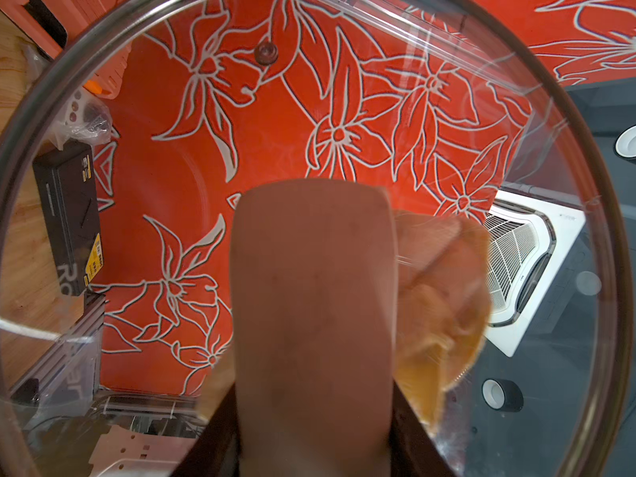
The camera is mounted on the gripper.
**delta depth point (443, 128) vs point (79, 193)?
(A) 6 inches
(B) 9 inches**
(B) 9 inches

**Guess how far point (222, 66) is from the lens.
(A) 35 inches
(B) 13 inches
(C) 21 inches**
(C) 21 inches

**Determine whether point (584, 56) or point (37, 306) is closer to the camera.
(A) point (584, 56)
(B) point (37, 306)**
(B) point (37, 306)

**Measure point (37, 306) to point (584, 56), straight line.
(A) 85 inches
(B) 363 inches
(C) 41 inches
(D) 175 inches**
(C) 41 inches

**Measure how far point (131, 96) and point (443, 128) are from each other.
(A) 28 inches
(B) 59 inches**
(A) 28 inches

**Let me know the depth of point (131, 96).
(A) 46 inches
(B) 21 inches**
(B) 21 inches

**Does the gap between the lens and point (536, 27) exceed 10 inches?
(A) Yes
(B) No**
(A) Yes

